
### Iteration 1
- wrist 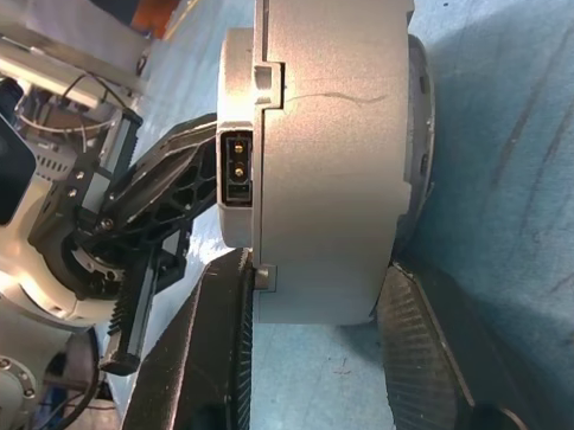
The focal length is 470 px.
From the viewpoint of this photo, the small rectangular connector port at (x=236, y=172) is 3.4 in away.
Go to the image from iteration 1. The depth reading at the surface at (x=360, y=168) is 3.2 in.

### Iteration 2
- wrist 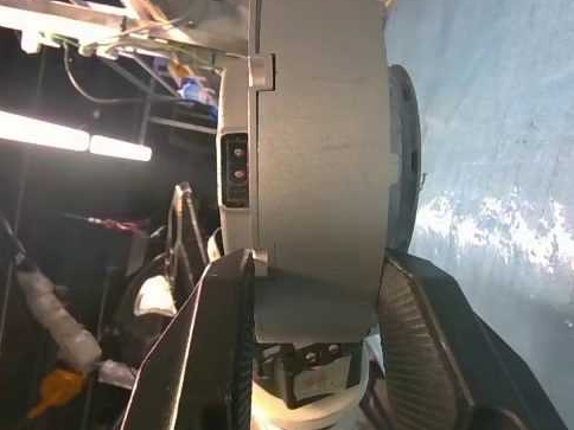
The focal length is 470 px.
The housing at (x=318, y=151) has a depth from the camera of 3.6 in.
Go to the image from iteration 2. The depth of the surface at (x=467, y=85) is 11.9 in.
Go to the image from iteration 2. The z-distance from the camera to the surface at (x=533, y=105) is 8.9 in.
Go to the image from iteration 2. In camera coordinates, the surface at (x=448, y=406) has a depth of 2.5 in.
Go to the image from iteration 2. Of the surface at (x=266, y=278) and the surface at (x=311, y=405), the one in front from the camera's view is the surface at (x=266, y=278).
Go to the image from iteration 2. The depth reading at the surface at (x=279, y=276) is 3.7 in.
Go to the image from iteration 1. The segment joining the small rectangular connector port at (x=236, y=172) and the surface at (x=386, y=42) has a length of 1.4 in.
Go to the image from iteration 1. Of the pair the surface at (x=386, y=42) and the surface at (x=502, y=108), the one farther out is the surface at (x=502, y=108).
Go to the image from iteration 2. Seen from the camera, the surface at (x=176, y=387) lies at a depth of 2.5 in.
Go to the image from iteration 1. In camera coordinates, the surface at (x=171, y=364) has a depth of 2.6 in.
